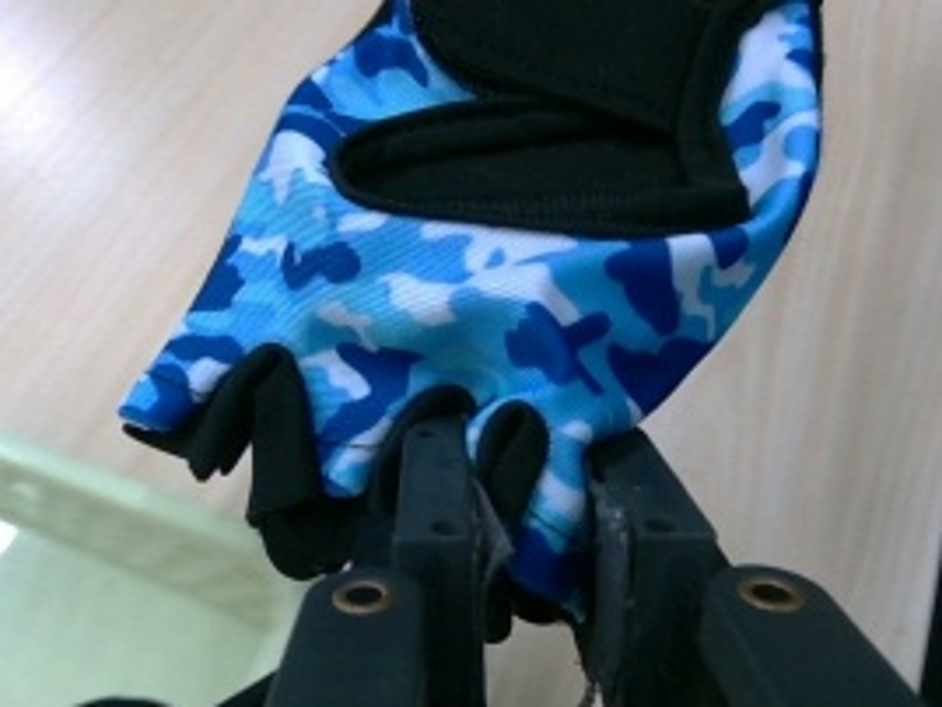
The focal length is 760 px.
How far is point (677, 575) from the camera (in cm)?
7.4
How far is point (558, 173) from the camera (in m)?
0.09
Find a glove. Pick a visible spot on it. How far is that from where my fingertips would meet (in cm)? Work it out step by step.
Where the fingertips would meet: at (523, 471), depth ~ 11.4 cm
Glove: at (527, 187), depth ~ 9.1 cm
Ahead = object depth - fingertip depth = 9.1 - 11.4 = -2.3 cm
Right of the fingertips ~ -0.1 cm
Down from the fingertips ~ -3.5 cm
Straight-line distance = sqrt(ahead**2 + right**2 + down**2) = sqrt((-2.3)**2 + (-0.1)**2 + (-3.5)**2) = 4.2 cm
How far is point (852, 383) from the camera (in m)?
0.22
